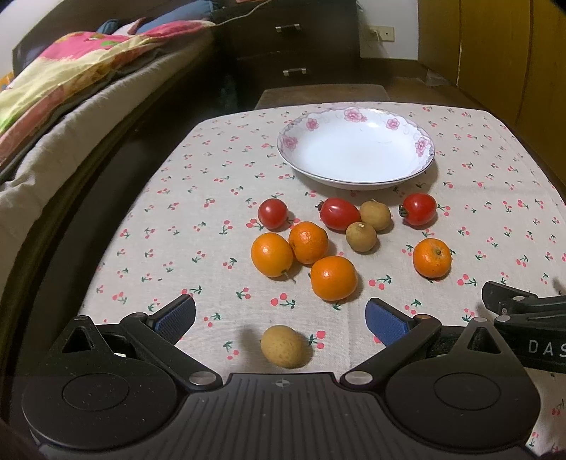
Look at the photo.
Is it the case that the low stool seen at (322,94) lies farther from the camera than the white flowered plate seen at (423,145)?
A: Yes
B: No
A
Is it the case that the surface at (366,105) lies farther from the camera than the surface at (117,330)?
A: Yes
B: No
A
Is it the case that the surface at (268,142) lies farther from the camera than the surface at (276,261)?
A: No
B: Yes
B
Is it the case that the bed seen at (88,81) lies farther from the camera than the surface at (396,72)?
A: Yes
B: No
B
